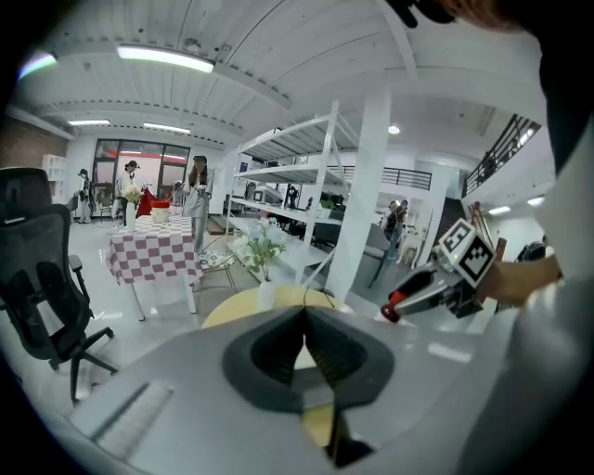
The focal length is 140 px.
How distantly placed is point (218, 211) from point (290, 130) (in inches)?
173.02

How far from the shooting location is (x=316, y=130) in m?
1.138

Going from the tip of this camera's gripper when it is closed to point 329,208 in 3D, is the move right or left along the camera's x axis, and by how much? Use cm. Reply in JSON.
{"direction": "right", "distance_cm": 27.5}

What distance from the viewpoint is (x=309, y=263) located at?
1.280 metres

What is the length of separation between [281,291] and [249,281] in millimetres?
1379

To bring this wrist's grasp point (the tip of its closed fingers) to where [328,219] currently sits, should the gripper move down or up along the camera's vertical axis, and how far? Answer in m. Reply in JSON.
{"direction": "up", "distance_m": 0.214}

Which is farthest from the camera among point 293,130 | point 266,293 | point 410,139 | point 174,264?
point 410,139

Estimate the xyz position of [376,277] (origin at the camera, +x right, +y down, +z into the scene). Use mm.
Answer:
(979, 535, 1634)

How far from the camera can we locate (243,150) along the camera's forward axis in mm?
2006

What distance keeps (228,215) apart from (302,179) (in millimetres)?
1535

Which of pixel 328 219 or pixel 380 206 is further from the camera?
pixel 380 206

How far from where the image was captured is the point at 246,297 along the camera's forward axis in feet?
1.709

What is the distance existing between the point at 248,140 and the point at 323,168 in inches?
132.59

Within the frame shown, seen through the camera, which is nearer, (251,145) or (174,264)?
(174,264)

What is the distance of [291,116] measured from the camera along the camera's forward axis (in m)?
2.021

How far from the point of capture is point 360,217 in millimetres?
1253

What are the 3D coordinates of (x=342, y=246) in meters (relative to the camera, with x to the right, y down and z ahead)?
(0.422, 0.098, 1.348)

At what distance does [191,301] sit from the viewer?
99.2 centimetres

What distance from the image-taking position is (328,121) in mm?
912

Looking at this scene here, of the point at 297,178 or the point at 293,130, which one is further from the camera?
the point at 297,178

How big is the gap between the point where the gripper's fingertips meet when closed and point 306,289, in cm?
58.0

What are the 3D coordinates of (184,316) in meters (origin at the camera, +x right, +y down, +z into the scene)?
(-1.058, 0.735, 0.953)

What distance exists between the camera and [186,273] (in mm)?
914

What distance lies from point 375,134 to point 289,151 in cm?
119.6

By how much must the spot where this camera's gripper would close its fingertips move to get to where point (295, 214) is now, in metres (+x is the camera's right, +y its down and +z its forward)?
(-0.047, -0.236, 1.053)

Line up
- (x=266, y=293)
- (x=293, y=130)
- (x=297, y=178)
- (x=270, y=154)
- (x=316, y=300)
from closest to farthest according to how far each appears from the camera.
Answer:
(x=266, y=293) < (x=316, y=300) < (x=293, y=130) < (x=297, y=178) < (x=270, y=154)

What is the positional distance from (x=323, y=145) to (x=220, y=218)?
4183 millimetres
